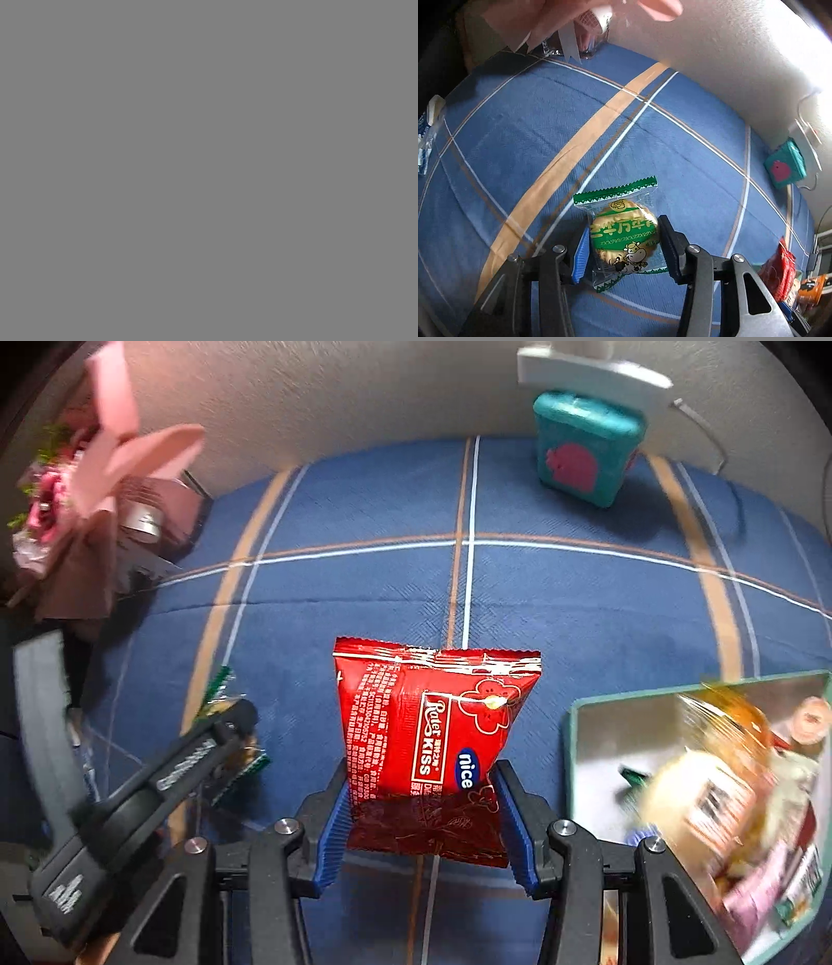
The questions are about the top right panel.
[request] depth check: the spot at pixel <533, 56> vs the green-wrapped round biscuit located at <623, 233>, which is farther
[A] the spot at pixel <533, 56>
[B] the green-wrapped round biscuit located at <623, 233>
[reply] [A]
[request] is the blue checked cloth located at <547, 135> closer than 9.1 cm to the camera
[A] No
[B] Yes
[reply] [A]
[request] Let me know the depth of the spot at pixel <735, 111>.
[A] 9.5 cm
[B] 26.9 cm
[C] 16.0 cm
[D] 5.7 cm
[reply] [B]
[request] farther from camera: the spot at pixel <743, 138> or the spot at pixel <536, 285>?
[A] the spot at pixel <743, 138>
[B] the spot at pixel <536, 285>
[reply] [A]
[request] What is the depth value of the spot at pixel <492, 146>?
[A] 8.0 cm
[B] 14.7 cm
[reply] [B]
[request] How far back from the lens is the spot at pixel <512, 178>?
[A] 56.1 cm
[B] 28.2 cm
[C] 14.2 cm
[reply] [C]
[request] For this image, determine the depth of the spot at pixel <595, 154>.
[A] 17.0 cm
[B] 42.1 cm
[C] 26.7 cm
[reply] [A]
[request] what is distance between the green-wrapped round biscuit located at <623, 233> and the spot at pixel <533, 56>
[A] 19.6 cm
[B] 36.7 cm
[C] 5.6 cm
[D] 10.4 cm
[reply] [B]
